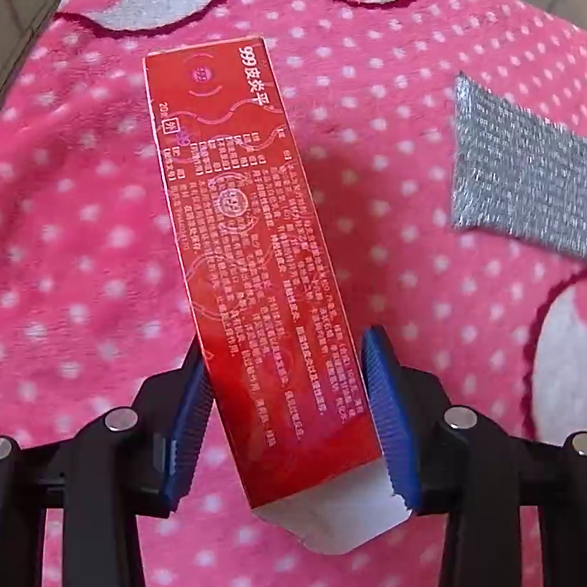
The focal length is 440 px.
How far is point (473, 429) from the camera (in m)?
0.073
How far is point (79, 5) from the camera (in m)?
0.187
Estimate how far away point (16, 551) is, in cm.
4.6
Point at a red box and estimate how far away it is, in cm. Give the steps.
Pixel: (266, 305)
Edges: (187, 285), (326, 248)
Apparent span = √((326 − 187)² + (285 − 248)²) = 144 px
Real span ≈ 3.9 cm
Depth = focal length × real span / apparent span = 440 × 3.9 / 144 = 11.9 cm
